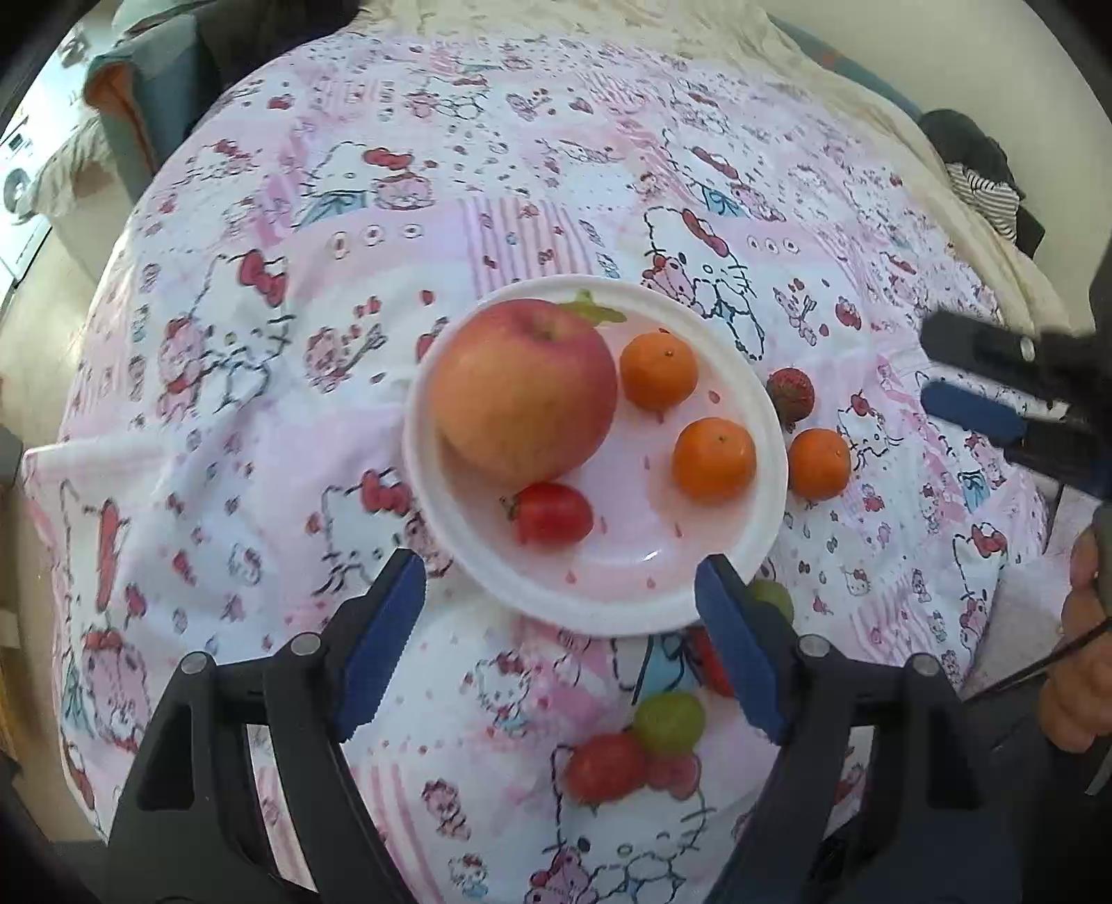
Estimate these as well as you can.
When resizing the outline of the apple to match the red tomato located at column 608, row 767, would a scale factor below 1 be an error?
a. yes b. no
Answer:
b
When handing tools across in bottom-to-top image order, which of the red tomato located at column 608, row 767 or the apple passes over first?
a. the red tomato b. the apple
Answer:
a
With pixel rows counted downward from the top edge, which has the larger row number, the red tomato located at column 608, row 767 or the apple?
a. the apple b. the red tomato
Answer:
b
